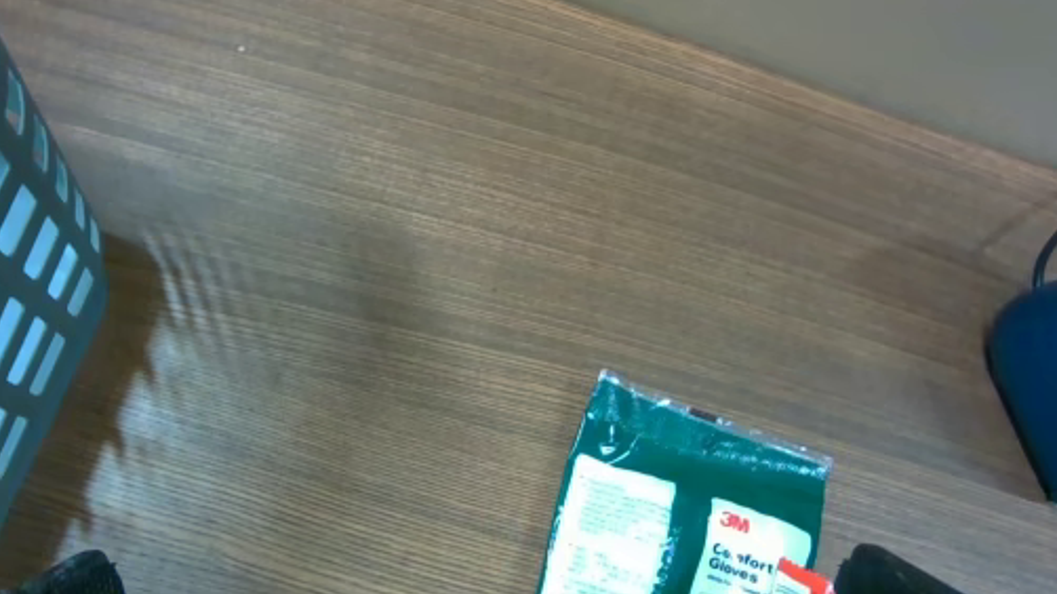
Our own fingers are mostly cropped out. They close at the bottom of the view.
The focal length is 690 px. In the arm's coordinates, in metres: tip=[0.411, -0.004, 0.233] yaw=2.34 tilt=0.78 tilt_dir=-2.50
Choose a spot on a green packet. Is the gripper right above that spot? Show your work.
Green packet: pixel (693, 496)
Spot straight below the gripper: (409, 576)
Gap right in the image ≈ 0.140 m
Gap up in the image ≈ 0.040 m
Image right, in the arm's axes = (cos(yaw), sin(yaw)) = (cos(2.34), sin(2.34)) = (-0.696, 0.718)
Image up, in the arm's axes = (-sin(yaw), cos(yaw)) = (-0.718, -0.696)
Move = gap right × image right + gap up × image up = 0.140 × (-0.696, 0.718) + 0.040 × (-0.718, -0.696) = (-0.126, 0.073) m
Goal = tip + move = (0.411, -0.004) + (-0.126, 0.073) = (0.285, 0.069) m
Distance to move = √((-0.126)² + 0.073²) = 0.146 m
Lined up (within 0.02 m)? 0.146 ≥ 0.02, so no
